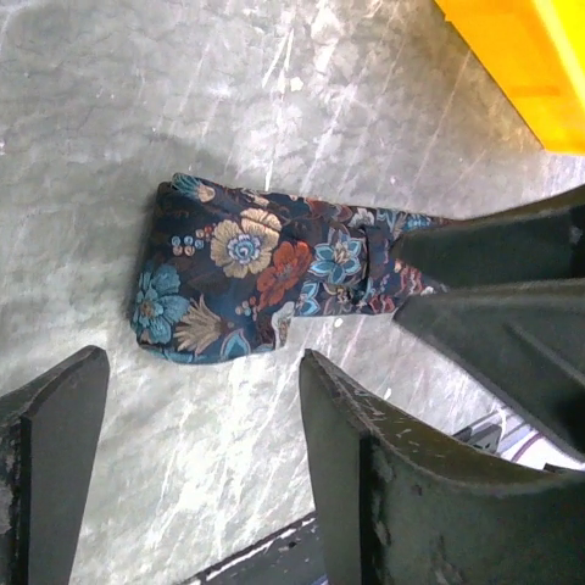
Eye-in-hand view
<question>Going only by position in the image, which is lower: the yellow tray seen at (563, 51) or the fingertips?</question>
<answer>the fingertips</answer>
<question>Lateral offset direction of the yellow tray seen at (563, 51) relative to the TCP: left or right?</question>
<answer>right</answer>
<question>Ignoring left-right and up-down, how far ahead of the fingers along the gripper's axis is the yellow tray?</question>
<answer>22.2cm</answer>
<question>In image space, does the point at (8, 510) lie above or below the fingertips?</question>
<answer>below</answer>
